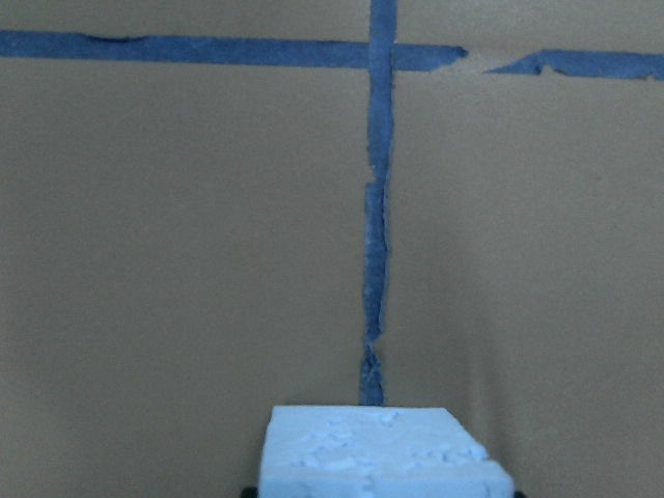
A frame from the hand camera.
From where the picture was taken, the spot at pixel (115, 252) is about 17.8 centimetres away.
The camera depth at the spot at pixel (457, 47) is 18.3 centimetres.
As far as I can tell, the spot at pixel (138, 181) is 17.9 centimetres from the camera.
The spot at pixel (248, 380) has a depth from the camera of 17.7 centimetres.
The z-distance from the camera to the spot at pixel (280, 263) is 17.9 centimetres.
